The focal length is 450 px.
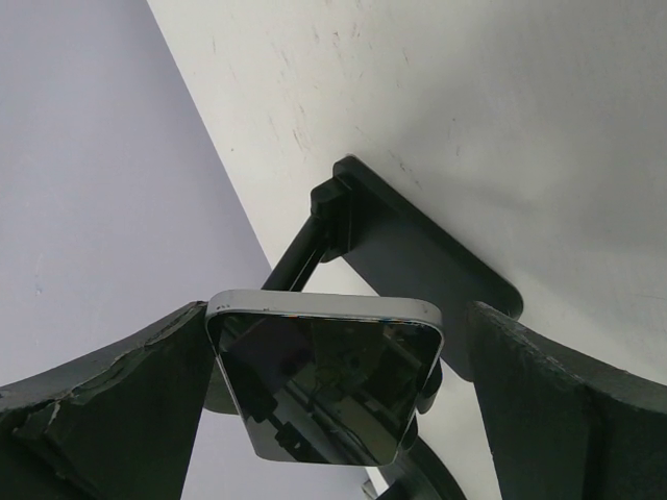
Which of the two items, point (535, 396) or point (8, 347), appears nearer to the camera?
point (535, 396)

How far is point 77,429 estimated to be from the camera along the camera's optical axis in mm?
73

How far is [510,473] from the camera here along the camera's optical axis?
0.107 meters

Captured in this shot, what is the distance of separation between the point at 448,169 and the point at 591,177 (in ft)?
0.194

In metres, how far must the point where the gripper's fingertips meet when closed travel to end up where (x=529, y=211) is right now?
0.072

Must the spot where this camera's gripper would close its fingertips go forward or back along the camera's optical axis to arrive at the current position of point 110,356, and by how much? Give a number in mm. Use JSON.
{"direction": "back", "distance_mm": 54}

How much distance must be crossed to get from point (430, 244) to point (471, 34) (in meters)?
0.086

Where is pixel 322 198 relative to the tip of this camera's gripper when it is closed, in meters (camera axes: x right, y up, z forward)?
(-0.008, 0.045, 0.077)

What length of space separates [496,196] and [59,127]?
383mm

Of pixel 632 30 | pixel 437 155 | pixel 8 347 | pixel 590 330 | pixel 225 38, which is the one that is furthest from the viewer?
pixel 8 347

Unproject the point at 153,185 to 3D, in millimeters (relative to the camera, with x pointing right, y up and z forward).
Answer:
(-170, 61, 433)

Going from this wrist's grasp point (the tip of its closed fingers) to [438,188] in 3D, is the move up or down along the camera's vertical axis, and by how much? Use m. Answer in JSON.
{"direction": "up", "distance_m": 0.046}

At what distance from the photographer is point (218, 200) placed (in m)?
0.462

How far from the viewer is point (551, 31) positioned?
0.382 ft

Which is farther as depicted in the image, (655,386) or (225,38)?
(225,38)

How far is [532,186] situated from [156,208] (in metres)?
0.373

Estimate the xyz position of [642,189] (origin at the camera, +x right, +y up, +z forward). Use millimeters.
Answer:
(80, 16, 114)

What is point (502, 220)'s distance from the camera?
6.45 inches

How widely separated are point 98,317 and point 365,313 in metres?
0.367

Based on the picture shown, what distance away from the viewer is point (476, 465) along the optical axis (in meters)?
0.286

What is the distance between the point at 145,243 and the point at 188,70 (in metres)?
0.163

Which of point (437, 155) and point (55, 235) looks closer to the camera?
point (437, 155)

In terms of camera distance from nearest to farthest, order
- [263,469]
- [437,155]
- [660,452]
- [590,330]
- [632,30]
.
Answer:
[660,452]
[632,30]
[590,330]
[437,155]
[263,469]

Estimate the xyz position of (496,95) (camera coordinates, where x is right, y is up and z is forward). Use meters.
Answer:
(0.052, 0.049, 0.141)

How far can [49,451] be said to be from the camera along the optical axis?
0.066 meters

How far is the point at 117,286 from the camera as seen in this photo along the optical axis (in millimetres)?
424

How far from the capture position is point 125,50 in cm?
41.1
